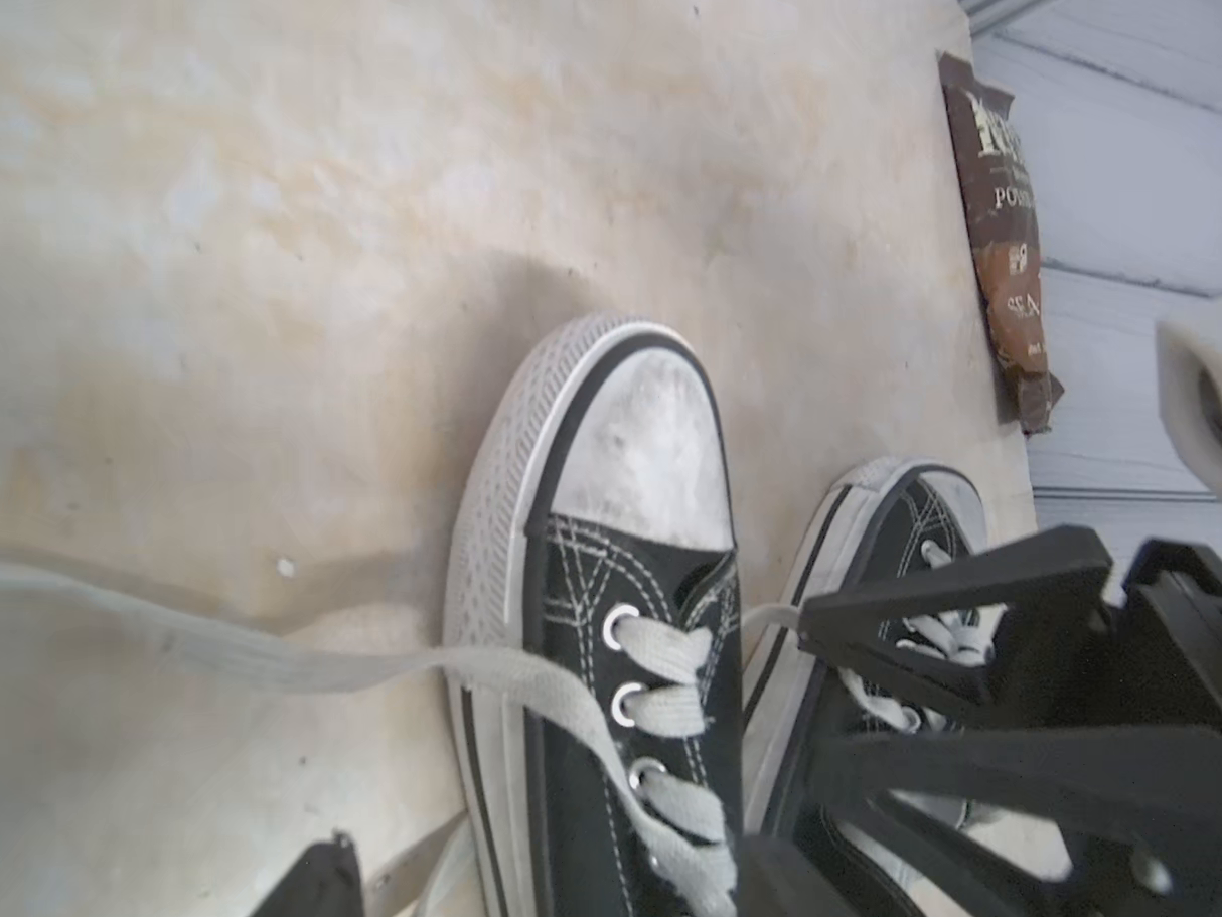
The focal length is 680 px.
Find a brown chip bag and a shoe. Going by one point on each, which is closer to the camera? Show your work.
Brown chip bag: at (1001, 211), depth ≈ 52.3 cm
Shoe: at (591, 573), depth ≈ 14.1 cm
Compare the depths: 14.1 < 52.3
Answer: shoe
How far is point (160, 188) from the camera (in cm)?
12.3
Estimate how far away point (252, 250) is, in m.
0.134
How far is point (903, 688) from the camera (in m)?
0.197
